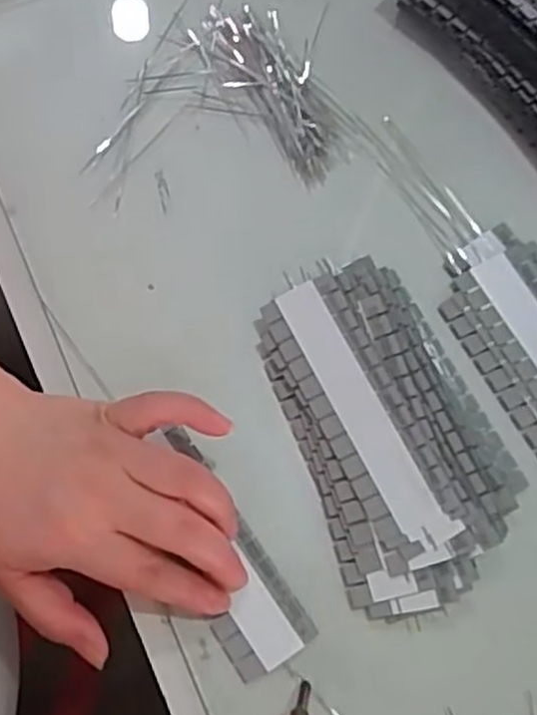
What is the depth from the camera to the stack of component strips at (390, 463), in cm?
36.8
